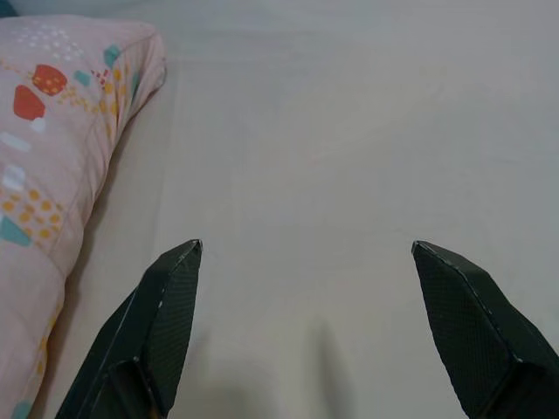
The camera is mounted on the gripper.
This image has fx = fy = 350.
* **viewer distance to the surface at (116, 256):** 29.6cm
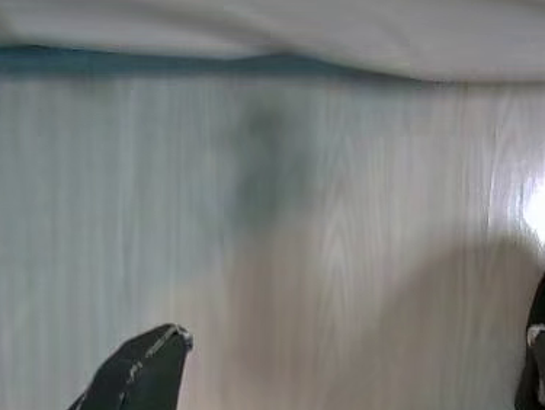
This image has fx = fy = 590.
* **viewer distance to the surface at (365, 220):** 69.4cm
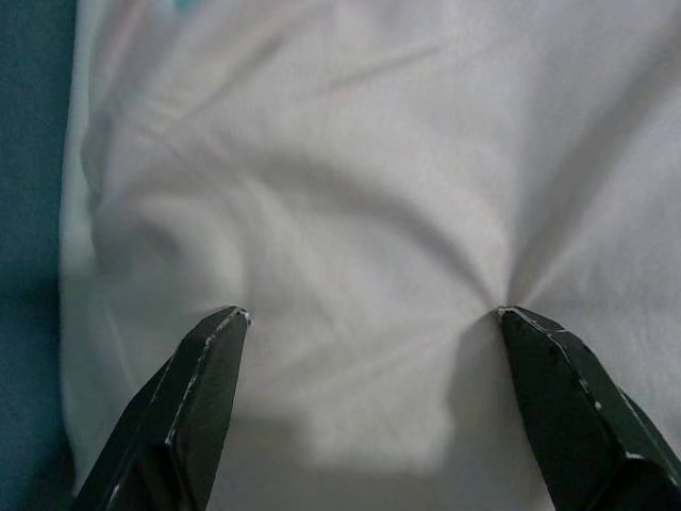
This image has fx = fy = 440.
* **viewer distance to the surface at (551, 247):** 10.3cm
